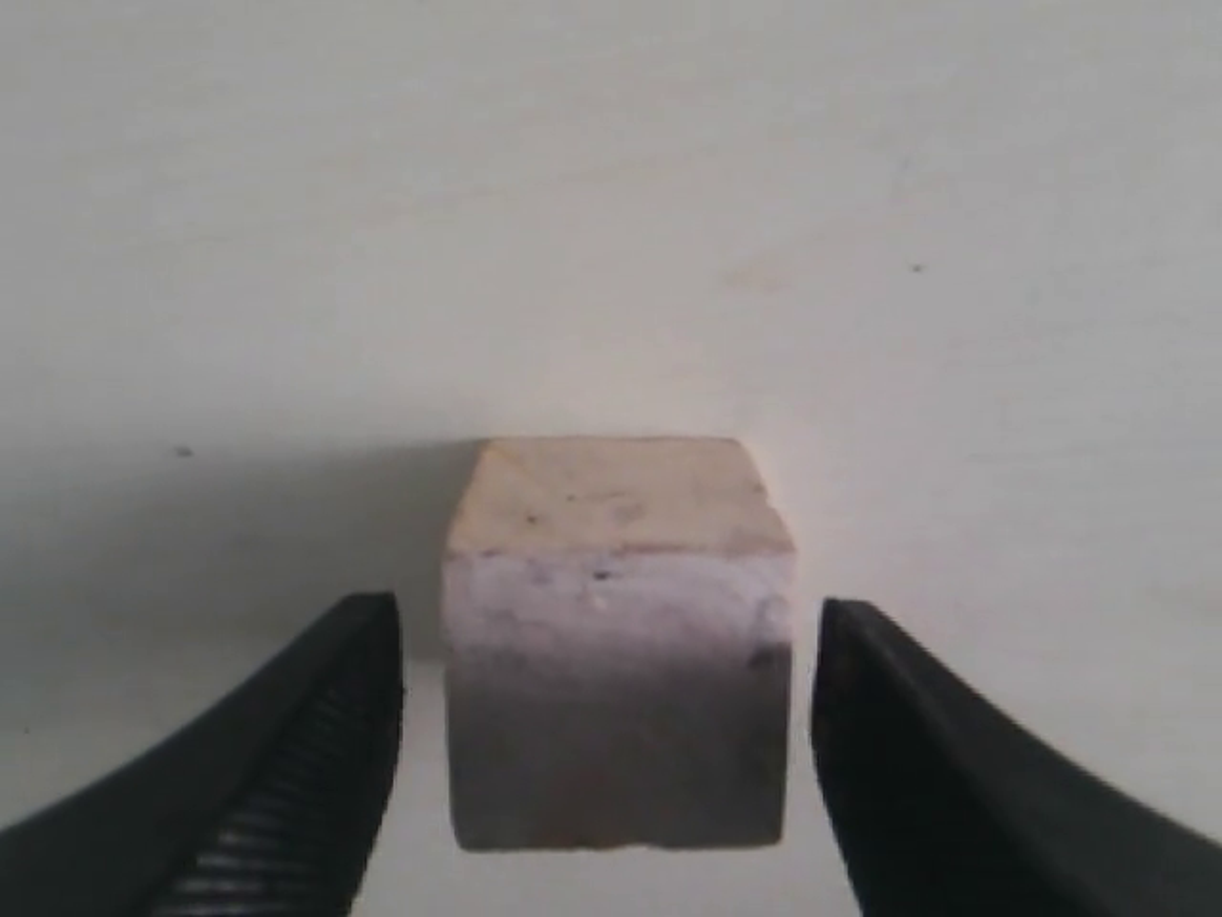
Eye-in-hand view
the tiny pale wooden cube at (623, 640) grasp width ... 4 centimetres.
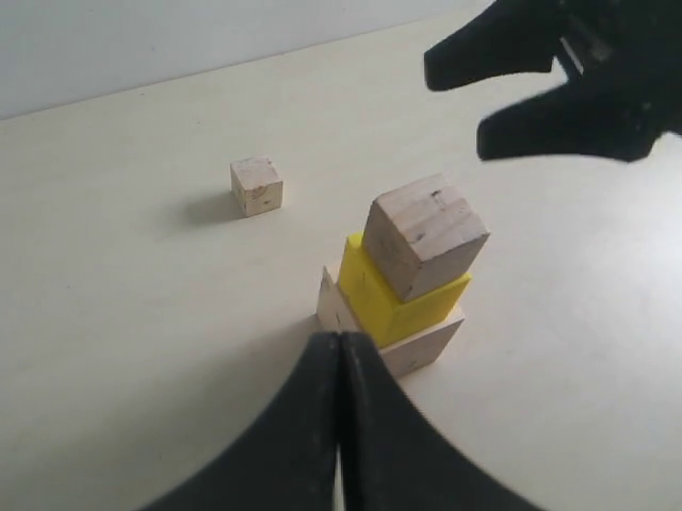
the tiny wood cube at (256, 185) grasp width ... 5 centimetres.
